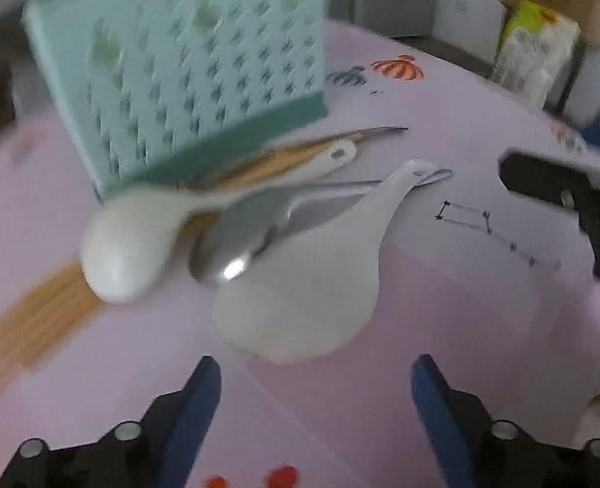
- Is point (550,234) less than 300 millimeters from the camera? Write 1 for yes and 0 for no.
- 1
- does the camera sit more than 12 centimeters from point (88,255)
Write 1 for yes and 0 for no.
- 1
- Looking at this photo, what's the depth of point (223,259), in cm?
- about 18.6 centimeters
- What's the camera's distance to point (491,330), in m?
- about 0.156 meters
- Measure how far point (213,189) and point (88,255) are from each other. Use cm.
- about 9.3 centimeters
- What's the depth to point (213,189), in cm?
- about 22.9 centimeters
